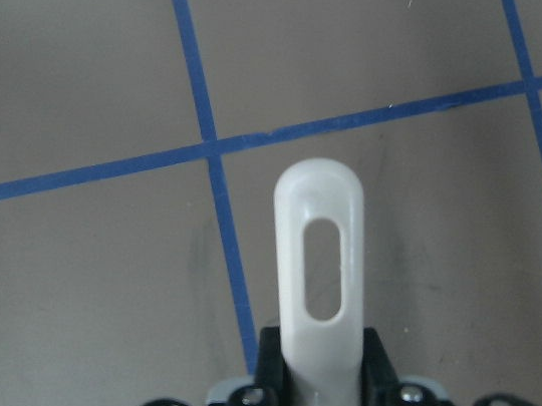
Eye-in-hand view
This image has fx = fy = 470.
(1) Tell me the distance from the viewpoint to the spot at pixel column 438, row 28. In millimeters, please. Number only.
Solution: 328
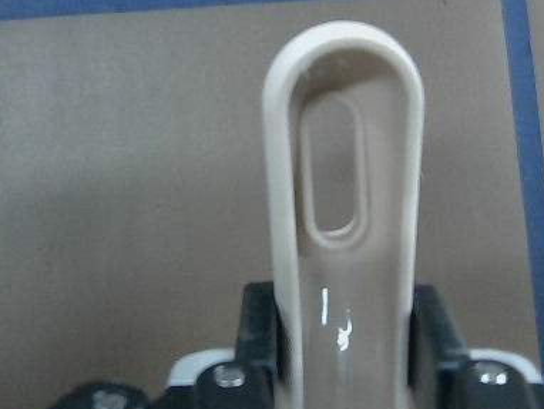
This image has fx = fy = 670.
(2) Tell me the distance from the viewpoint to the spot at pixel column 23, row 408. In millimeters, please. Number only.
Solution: 234
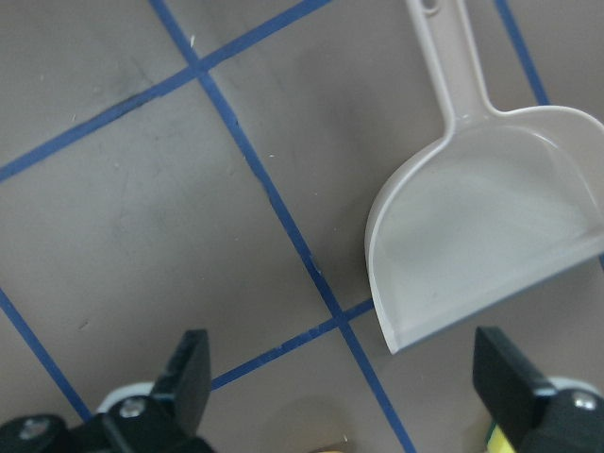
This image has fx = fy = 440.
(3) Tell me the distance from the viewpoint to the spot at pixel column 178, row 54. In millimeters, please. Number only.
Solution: 372
